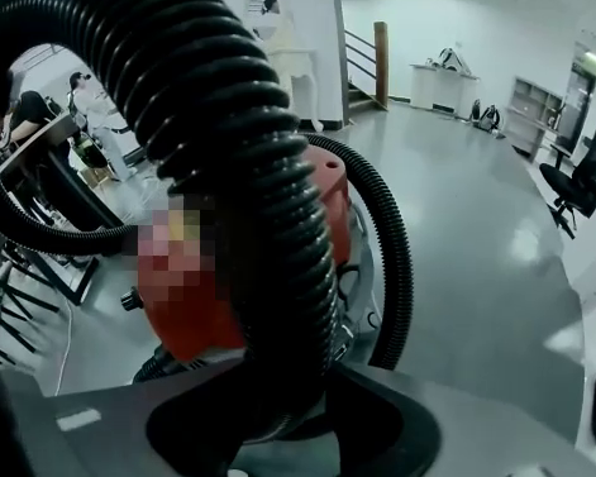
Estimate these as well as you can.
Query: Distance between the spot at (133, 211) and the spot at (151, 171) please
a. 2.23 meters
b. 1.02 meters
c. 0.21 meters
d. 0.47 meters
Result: b. 1.02 meters
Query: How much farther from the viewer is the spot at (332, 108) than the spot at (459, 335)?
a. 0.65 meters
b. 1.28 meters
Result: b. 1.28 meters
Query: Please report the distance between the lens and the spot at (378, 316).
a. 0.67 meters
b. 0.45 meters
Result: b. 0.45 meters
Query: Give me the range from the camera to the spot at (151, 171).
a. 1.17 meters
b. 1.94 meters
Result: b. 1.94 meters
